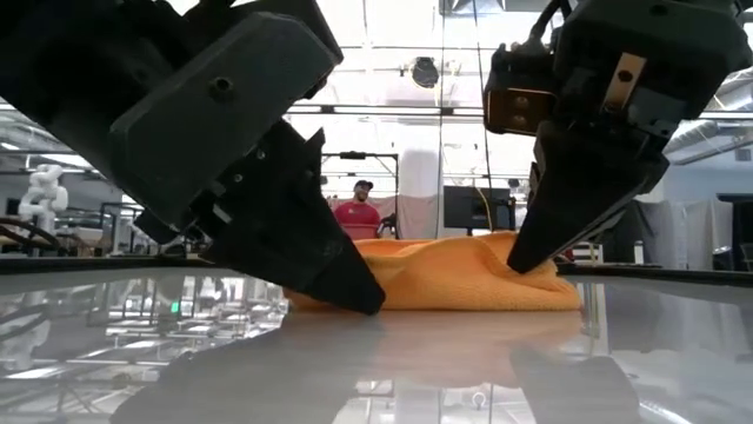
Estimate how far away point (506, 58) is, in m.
0.23
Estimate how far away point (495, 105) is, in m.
0.26
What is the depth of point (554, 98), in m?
0.23
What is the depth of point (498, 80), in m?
0.24
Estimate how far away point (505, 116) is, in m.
0.26
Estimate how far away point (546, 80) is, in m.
0.23
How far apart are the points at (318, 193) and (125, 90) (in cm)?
7.6
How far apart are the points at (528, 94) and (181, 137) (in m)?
0.22
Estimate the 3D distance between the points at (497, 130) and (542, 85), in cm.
5.2
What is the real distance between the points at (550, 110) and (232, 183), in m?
0.21
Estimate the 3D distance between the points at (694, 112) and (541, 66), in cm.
9.0
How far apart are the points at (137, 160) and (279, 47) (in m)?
0.04
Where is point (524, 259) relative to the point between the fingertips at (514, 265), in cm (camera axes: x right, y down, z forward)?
0.3, -0.4, -0.5
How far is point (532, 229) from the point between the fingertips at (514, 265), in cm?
2.2
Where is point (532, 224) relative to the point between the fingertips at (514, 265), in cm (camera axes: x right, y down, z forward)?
0.8, -2.3, -0.3
